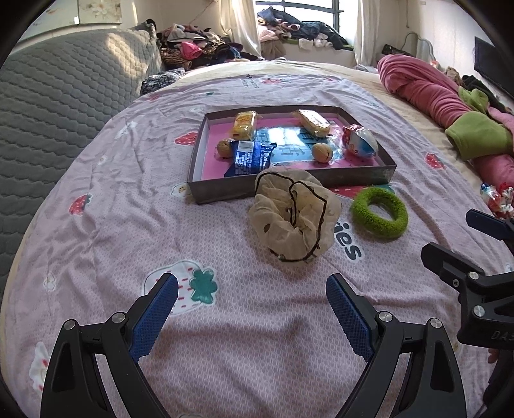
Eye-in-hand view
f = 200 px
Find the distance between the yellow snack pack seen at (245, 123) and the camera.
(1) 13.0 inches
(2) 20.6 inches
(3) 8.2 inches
(1)
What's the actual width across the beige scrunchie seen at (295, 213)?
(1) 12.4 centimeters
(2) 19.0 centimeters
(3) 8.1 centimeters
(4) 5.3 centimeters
(3)
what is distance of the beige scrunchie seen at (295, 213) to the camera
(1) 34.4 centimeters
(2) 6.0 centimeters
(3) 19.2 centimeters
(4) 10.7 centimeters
(3)
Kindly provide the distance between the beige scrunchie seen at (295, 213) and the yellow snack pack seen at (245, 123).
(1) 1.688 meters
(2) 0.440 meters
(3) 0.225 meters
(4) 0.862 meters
(3)
